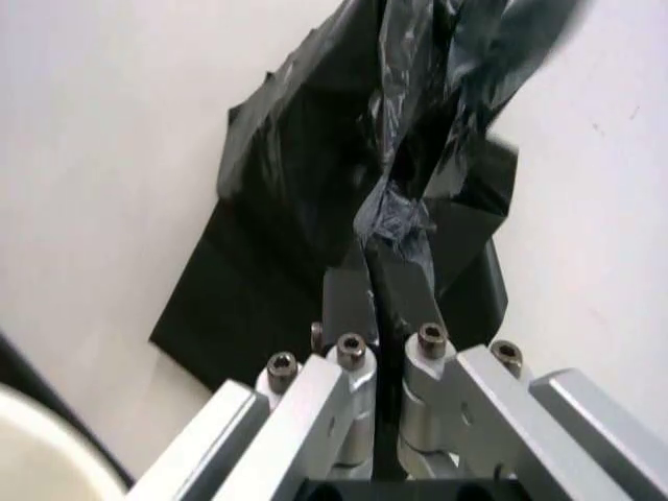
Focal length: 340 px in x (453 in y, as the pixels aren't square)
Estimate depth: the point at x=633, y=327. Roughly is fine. about 37 centimetres
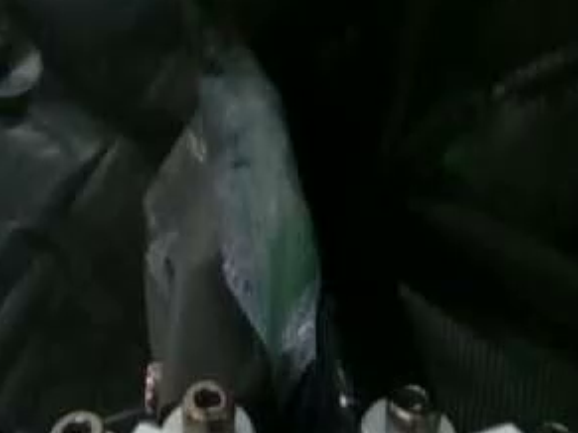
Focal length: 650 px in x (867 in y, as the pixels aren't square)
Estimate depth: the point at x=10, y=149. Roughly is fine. about 43 centimetres
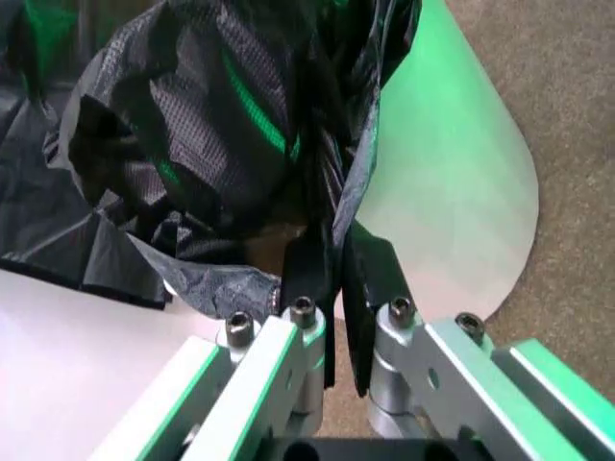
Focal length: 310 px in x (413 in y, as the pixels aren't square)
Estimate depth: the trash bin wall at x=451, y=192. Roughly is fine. about 21 centimetres
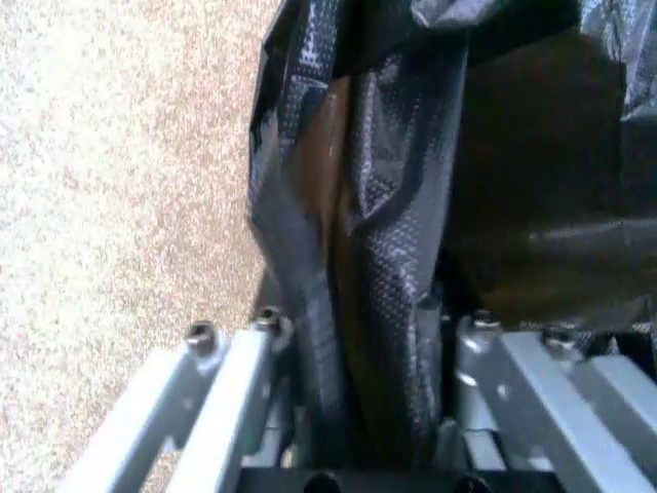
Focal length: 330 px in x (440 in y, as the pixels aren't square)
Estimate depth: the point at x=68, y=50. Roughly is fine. about 28 centimetres
